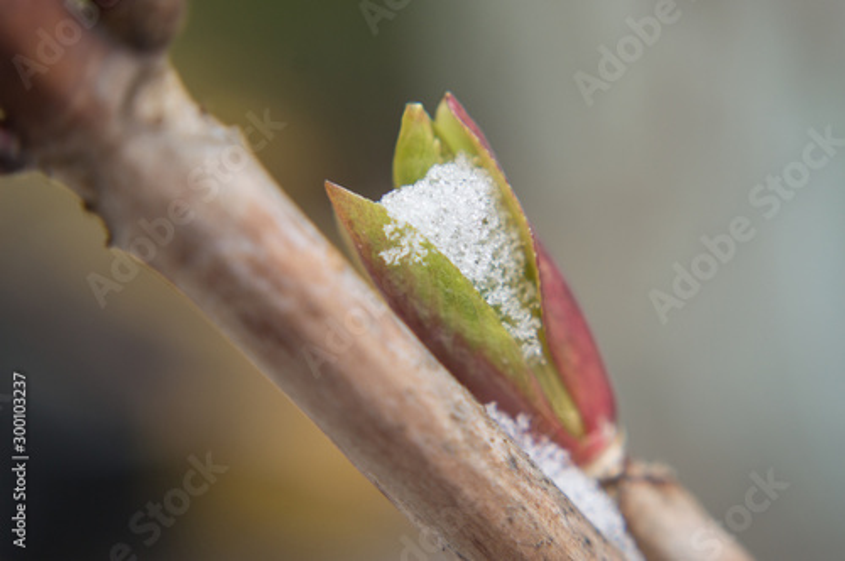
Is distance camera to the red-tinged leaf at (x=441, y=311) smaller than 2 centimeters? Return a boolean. False
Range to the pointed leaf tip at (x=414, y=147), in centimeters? 4.4 centimeters or so.
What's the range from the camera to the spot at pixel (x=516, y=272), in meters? About 0.045 meters.
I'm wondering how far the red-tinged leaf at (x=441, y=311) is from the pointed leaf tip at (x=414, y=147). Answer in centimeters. My estimate is 0.7 centimeters.
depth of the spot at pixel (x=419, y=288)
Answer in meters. 0.041 meters.
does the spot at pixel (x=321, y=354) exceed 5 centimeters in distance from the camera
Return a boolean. False
